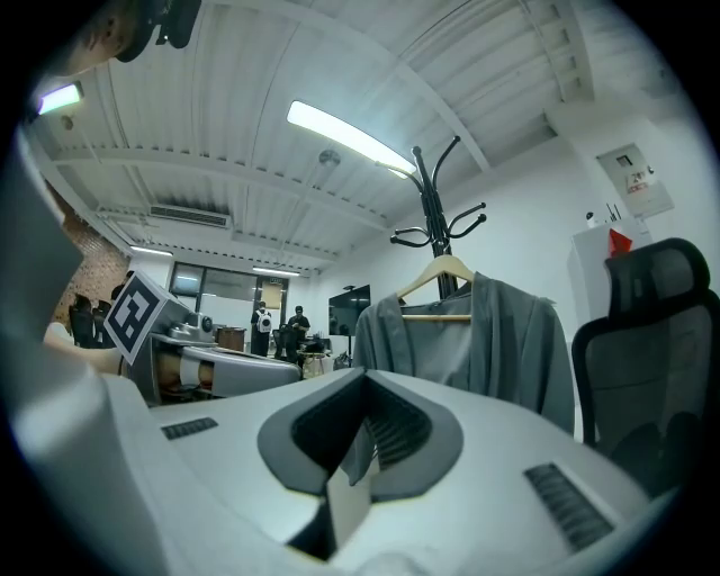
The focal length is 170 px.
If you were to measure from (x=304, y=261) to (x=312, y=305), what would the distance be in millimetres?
1205

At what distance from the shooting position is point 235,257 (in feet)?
12.080

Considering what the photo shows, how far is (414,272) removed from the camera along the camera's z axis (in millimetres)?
2105

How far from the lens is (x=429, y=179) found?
493 mm

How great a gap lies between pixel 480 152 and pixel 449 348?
1958mm

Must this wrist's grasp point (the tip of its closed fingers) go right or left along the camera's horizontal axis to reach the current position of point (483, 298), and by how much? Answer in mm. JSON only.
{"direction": "right", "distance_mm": 233}

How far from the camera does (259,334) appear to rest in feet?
12.114

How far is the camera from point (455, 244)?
169.0cm

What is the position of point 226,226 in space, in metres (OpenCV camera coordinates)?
(-2.107, -0.908, 2.135)

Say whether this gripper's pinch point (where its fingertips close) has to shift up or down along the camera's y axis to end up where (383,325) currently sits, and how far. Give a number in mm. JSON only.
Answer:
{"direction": "down", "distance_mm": 45}

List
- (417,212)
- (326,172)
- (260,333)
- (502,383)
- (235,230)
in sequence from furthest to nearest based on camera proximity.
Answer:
(260,333)
(235,230)
(417,212)
(326,172)
(502,383)

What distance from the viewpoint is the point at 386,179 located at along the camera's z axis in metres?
1.902

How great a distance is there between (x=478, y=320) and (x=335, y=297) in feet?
9.210

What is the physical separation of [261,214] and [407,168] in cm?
234.2

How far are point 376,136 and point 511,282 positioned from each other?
6.044 feet

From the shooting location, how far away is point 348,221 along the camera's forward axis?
2.747 m

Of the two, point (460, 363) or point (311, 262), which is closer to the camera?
point (460, 363)

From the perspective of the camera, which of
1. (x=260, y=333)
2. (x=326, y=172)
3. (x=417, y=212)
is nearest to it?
(x=326, y=172)

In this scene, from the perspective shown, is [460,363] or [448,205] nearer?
[460,363]

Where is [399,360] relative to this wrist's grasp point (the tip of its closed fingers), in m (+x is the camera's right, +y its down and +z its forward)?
(0.088, 0.113, 0.246)

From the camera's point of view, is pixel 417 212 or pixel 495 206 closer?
pixel 495 206

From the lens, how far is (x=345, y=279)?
11.599ft

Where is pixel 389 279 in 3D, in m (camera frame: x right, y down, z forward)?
(0.386, -0.086, 2.450)

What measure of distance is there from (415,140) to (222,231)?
306.2 cm

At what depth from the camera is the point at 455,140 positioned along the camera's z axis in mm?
399

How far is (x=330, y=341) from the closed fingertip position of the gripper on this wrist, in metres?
3.885

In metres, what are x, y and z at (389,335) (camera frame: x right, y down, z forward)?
(0.062, 0.118, 0.388)
